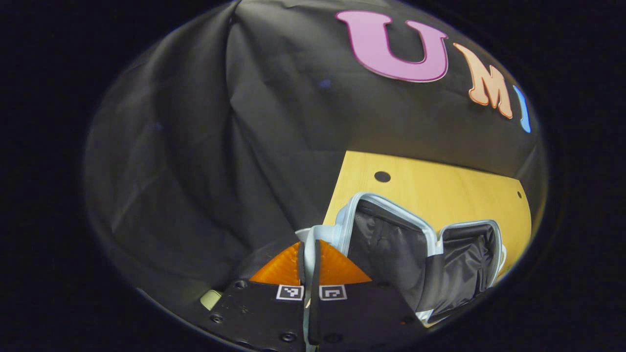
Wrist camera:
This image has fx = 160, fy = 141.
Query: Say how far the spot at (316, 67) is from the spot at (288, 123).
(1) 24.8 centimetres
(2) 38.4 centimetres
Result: 1
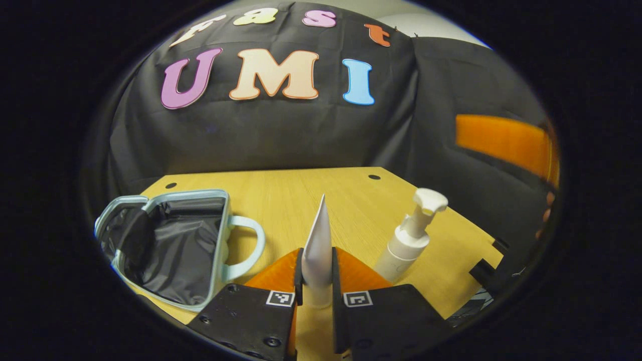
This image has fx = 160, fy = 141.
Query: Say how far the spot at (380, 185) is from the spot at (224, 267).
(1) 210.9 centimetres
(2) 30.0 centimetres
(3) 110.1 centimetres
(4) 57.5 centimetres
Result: 4
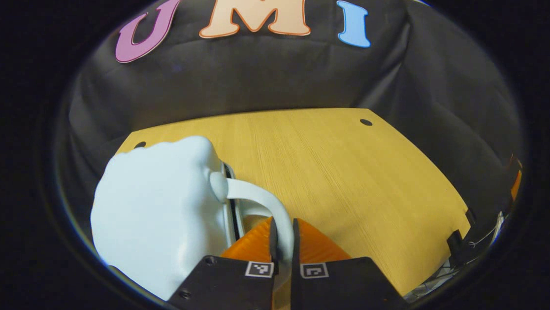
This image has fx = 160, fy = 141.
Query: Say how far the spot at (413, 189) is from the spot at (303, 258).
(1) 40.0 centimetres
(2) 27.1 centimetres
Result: 1
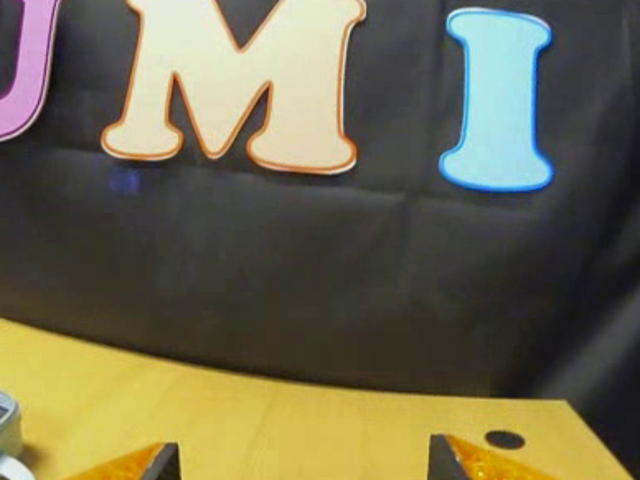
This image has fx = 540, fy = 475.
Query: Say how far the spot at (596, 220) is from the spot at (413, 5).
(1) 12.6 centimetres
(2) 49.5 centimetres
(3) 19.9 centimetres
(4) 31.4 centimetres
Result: 2
